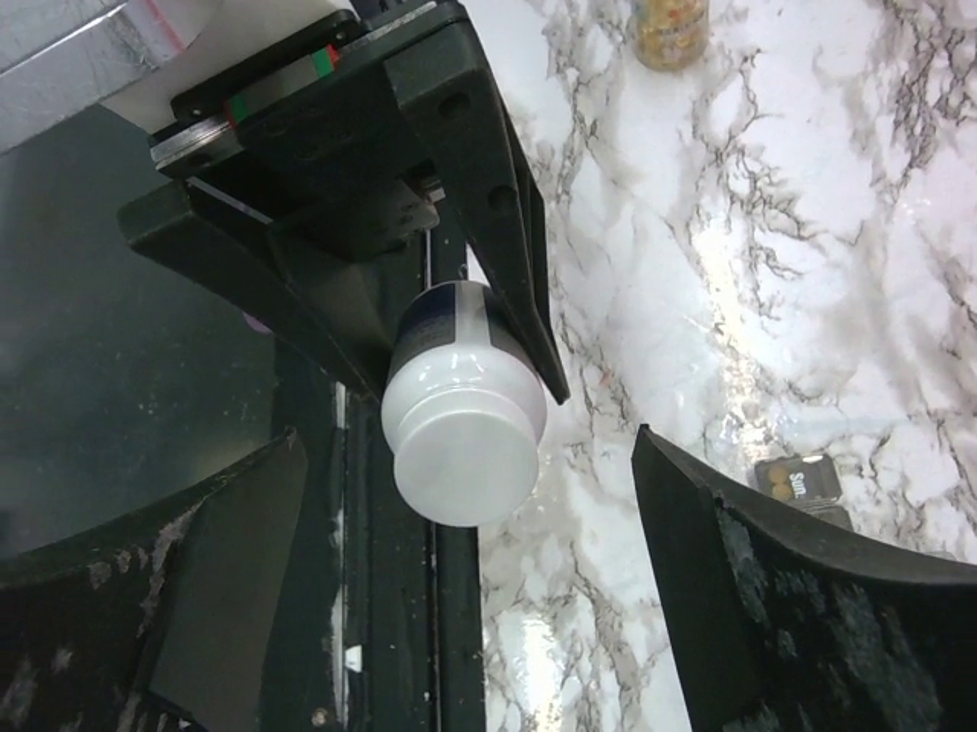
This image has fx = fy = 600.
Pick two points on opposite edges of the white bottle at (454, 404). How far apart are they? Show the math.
Actual span ≈ 4.7 cm
Opposite edges: (383, 404), (545, 404)
Span in pixels = 545 - 383 = 162 px
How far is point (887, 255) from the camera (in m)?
0.357
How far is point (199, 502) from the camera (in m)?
0.100
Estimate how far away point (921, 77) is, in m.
0.377
